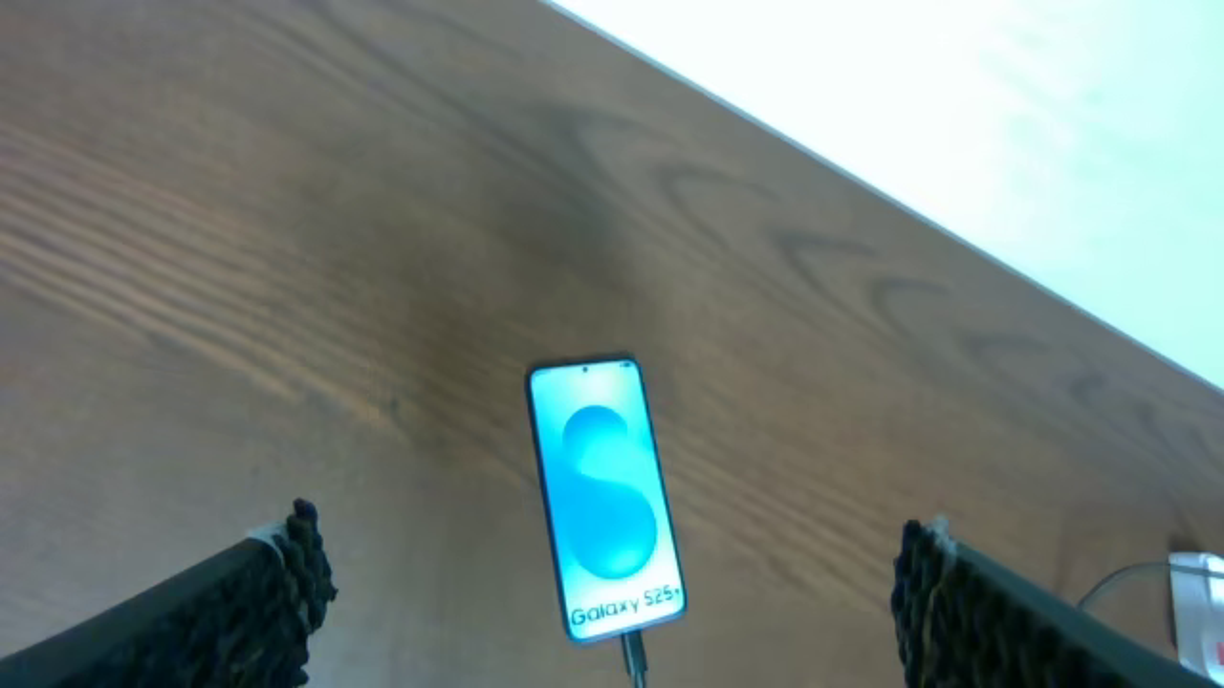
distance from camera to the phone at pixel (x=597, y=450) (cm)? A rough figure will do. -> 37 centimetres.
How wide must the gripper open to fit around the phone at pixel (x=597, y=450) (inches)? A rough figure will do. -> 3 inches.
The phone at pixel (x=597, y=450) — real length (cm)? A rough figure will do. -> 16 centimetres.
